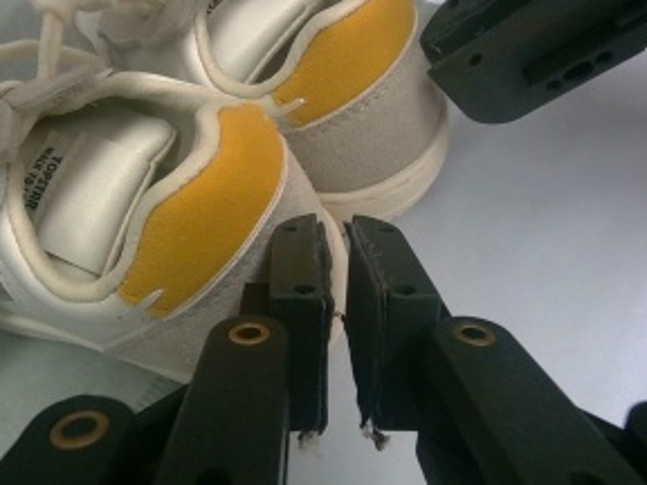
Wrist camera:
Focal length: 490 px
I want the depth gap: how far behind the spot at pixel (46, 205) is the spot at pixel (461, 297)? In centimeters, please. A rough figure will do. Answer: ~6 cm
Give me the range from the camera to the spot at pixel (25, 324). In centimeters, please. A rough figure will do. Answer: ~13 cm
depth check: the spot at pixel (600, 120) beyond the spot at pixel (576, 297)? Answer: Yes
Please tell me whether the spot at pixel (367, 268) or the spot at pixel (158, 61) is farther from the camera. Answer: The spot at pixel (158, 61)
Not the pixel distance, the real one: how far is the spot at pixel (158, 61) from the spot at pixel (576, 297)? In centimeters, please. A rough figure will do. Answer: ~14 cm
